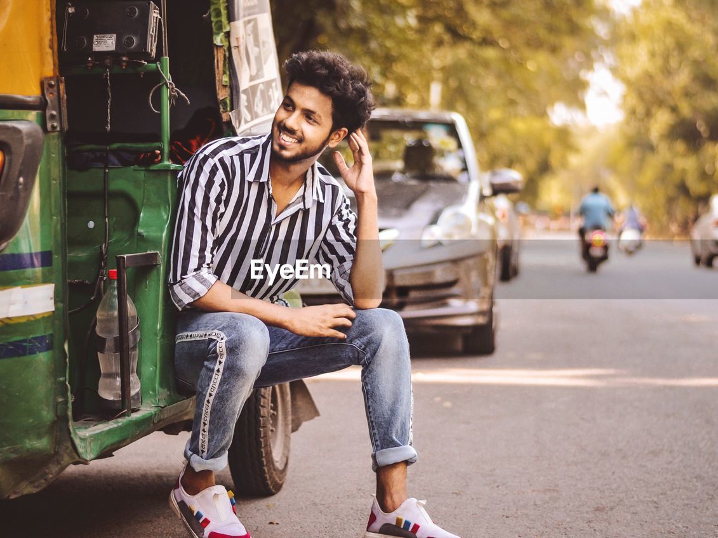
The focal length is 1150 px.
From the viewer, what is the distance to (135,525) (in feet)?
13.2

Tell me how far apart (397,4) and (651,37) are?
30039 millimetres

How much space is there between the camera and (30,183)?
2.85 m

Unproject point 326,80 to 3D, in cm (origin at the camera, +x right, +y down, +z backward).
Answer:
(-11, -62, -377)

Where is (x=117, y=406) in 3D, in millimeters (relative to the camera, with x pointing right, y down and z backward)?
(-714, 408, -3393)

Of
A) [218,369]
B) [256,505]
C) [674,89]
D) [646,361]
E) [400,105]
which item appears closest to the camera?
[218,369]

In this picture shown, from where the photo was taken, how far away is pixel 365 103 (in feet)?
12.6

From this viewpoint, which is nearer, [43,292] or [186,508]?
[43,292]

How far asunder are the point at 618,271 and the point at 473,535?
1796 cm

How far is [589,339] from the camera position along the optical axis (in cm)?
1021

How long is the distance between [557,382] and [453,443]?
6.93 feet

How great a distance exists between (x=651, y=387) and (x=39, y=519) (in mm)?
4511

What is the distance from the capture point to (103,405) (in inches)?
134

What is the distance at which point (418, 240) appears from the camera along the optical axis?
8.29 meters

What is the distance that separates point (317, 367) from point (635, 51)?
4209 centimetres

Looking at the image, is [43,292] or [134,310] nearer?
[43,292]

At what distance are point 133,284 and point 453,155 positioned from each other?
614 cm

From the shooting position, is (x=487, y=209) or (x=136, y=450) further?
(x=487, y=209)

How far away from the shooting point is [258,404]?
422 cm

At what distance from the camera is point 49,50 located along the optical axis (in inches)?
115

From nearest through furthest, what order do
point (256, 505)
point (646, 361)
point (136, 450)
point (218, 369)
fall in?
point (218, 369), point (256, 505), point (136, 450), point (646, 361)

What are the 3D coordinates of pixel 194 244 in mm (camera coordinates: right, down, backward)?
(-506, -75, -3535)

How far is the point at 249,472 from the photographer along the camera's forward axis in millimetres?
4373
